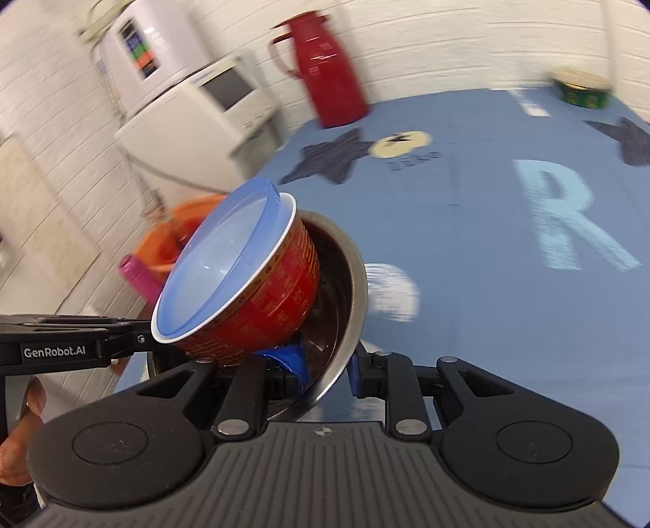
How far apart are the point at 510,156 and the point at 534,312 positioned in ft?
0.865

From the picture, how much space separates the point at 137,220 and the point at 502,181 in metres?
1.079

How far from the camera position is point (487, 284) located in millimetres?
251

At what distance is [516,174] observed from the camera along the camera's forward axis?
1.084ft

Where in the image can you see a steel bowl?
[349, 293]

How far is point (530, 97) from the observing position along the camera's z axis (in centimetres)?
47.4

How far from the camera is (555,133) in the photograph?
36.0 cm

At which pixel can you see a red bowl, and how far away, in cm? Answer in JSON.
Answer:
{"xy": [264, 301], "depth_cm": 11.5}

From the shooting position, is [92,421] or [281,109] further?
[281,109]

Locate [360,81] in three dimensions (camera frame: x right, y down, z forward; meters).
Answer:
(0.093, -0.474, 0.678)

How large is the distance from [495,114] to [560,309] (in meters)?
0.439

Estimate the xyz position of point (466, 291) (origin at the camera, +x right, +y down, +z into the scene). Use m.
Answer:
(0.129, 0.024, 0.256)

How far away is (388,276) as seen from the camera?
12.01 inches

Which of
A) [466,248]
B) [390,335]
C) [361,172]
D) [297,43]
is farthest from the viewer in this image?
[297,43]

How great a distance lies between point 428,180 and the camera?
0.390 meters

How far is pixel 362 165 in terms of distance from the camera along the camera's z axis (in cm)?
48.6

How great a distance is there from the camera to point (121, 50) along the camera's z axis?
0.514 metres

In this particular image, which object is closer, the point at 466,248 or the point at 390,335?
the point at 390,335

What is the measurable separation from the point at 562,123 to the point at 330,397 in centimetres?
57.3
